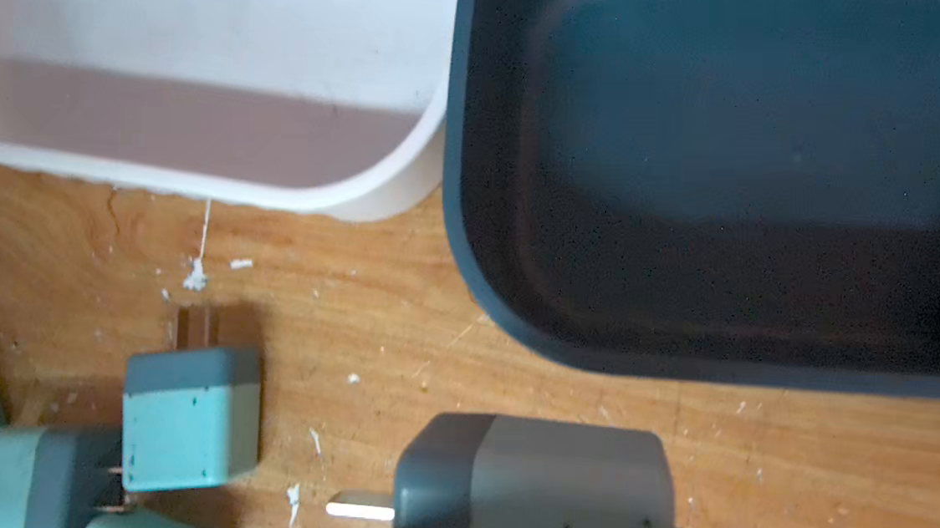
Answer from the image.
Measured along its longest side, the plug at pixel x=189, y=388 is about 6.7 cm.
